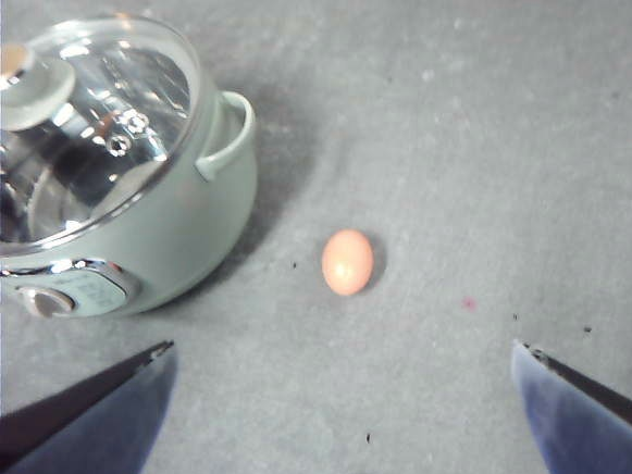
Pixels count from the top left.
> With x increasing rightward in the image, would sorting the list [the egg located at 346,258, the lid located at 100,92] by ascending x leave it unchanged?
No
> For an arm entering from the left edge of the camera's view, which of the egg located at 346,258 or the lid located at 100,92 is first in line?
The lid
